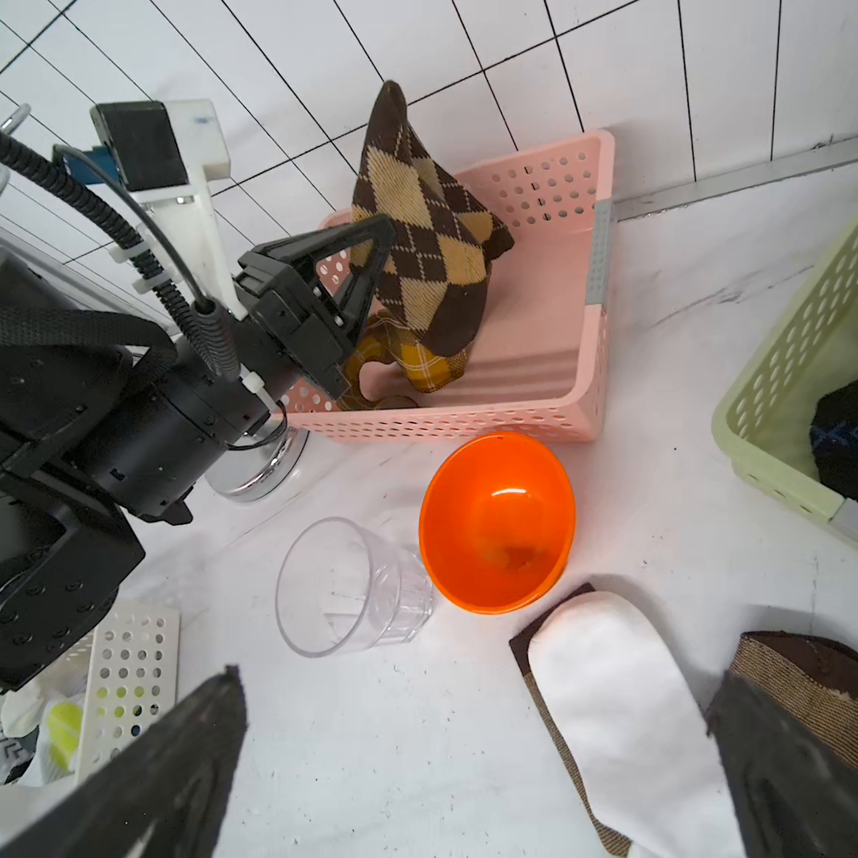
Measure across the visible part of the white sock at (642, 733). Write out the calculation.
Real span ~ 7.5 cm
Endpoints: (576, 762), (698, 709)
Span in the image = sqrt((698 - 576)**2 + (762 - 709)**2) = 133 px
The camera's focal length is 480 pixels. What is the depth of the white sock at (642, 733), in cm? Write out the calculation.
Depth = focal length * real span / span in the image = 480 * 7.5 / 133 = 27.1 cm
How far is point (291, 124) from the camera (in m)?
0.426
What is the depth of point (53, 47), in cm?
39.1
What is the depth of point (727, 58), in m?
0.331
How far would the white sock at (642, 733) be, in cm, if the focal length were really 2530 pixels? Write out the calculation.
Depth = focal length * real span / span in the image = 2530 * 7.5 / 133 = 142.7 cm
